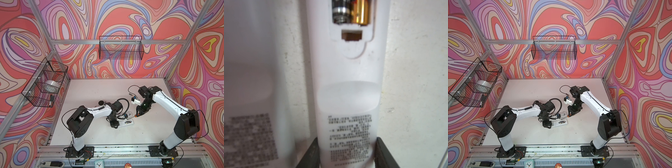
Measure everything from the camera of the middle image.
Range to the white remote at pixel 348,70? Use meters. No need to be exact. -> about 0.07m
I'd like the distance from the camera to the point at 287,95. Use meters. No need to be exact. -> about 0.08m
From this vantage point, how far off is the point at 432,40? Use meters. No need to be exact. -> about 0.08m
